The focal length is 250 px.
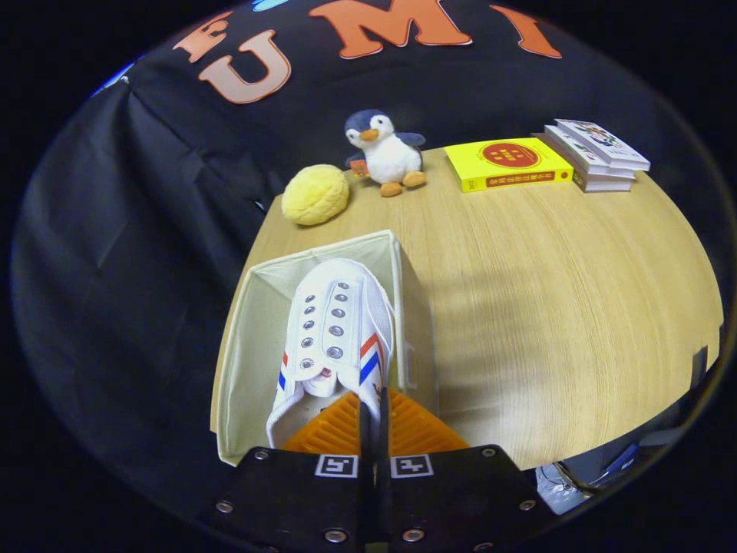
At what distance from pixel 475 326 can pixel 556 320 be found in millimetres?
116

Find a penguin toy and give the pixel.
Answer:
(385, 153)

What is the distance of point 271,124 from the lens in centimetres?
63.2

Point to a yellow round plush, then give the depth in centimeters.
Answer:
(315, 194), 48.4 centimeters

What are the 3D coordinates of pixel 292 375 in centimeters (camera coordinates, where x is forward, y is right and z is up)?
(13.1, -4.4, -6.6)

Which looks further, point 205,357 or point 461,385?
point 205,357

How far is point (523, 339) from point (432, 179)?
0.42 metres

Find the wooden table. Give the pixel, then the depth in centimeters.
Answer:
(549, 307), 27.6 centimeters

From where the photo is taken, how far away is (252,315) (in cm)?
27.5

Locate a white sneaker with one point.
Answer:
[332,329]

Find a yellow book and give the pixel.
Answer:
[507, 163]

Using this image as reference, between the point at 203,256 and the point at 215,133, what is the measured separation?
545 millimetres

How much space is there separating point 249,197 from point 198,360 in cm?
72.9

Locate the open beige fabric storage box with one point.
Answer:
(249, 339)

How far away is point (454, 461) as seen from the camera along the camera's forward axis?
0.189ft

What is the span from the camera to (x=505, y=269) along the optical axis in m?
0.34

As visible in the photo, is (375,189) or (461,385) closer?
(461,385)

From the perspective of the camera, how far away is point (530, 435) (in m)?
0.19

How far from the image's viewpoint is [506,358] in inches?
10.44

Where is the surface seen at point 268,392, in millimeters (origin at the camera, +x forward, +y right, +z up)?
(263, -125, -162)

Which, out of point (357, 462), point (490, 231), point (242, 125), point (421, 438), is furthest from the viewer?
point (242, 125)

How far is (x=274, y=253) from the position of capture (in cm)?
57.8

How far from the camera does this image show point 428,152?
0.59 metres
